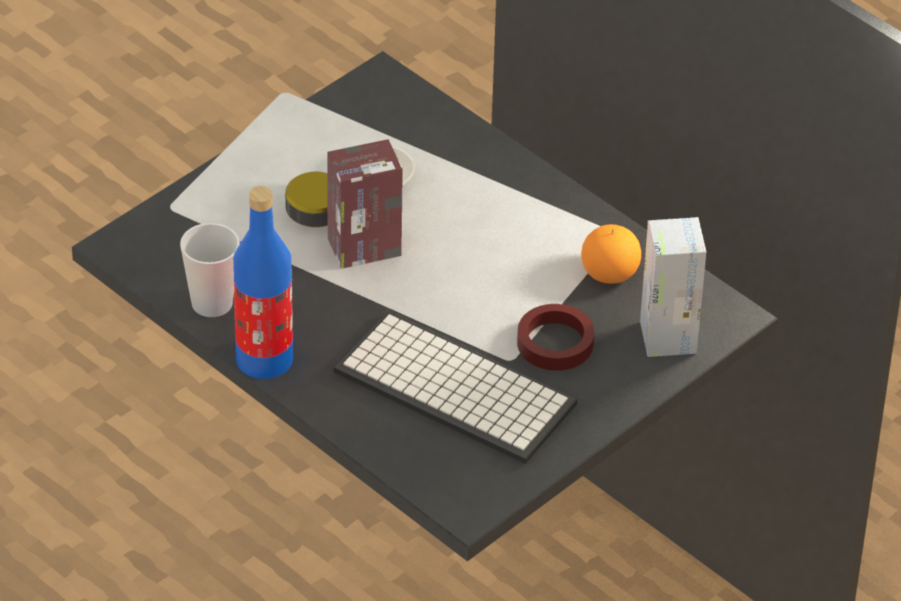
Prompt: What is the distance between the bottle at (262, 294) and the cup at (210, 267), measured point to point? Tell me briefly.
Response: That's roughly 0.14 meters.

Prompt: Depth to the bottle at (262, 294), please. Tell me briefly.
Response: The depth is 4.74 meters.

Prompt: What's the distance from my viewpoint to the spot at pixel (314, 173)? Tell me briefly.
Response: It's 5.08 meters away.

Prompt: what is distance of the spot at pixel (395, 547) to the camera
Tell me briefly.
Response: 5.88 meters, roughly.

